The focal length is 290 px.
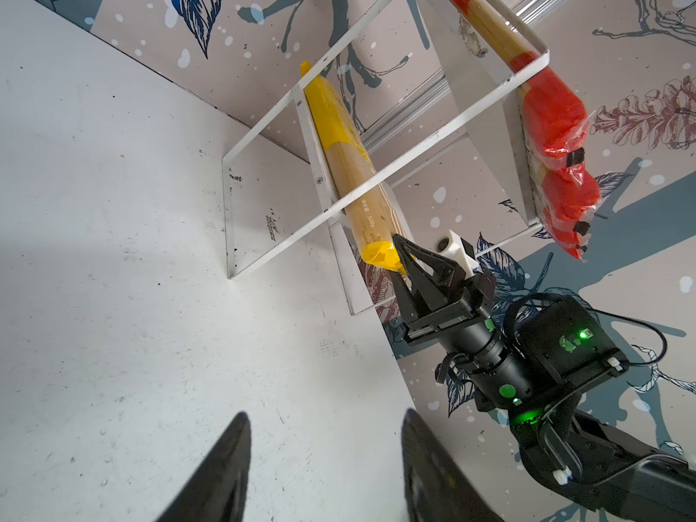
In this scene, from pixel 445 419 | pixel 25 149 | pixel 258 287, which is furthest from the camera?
pixel 445 419

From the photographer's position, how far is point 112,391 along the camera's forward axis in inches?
8.19

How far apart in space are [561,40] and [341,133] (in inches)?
22.47

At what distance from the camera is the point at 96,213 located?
0.251 meters

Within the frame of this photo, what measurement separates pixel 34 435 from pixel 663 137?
2.823ft

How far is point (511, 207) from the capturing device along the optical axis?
0.636 meters

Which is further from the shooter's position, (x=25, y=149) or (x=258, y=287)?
(x=258, y=287)

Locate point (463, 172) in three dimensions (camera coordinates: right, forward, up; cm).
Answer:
(25.8, 68.5, 18.9)

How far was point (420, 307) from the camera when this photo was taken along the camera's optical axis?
1.021 feet

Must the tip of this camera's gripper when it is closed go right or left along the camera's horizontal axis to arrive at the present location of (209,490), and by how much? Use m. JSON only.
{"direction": "left", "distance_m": 0.022}

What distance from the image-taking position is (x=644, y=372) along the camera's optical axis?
536 millimetres

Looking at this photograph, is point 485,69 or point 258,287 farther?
point 258,287

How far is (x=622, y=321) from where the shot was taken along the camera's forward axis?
0.550 m

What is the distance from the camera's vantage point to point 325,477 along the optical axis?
349mm

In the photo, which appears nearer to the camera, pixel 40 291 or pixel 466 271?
pixel 40 291

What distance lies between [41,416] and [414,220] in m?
0.689

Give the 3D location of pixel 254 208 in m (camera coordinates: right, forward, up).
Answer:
(-0.152, 0.462, 0.080)

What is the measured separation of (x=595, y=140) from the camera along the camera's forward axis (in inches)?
22.72

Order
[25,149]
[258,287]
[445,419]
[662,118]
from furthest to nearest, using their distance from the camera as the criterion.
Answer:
[445,419], [662,118], [258,287], [25,149]

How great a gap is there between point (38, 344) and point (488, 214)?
709 millimetres

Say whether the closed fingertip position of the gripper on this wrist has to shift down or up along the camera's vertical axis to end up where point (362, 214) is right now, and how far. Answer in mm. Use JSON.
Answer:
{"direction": "up", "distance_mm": 92}

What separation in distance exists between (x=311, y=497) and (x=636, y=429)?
0.564 m

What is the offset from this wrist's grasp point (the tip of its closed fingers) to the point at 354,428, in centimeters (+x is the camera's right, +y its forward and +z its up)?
(1.6, 34.0, -17.9)

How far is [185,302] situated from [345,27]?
0.520 metres

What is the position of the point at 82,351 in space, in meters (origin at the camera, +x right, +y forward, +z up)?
(-0.196, 0.203, -0.063)

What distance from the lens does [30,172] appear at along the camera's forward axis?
0.219 metres

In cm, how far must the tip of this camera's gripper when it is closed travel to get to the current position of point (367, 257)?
19.4
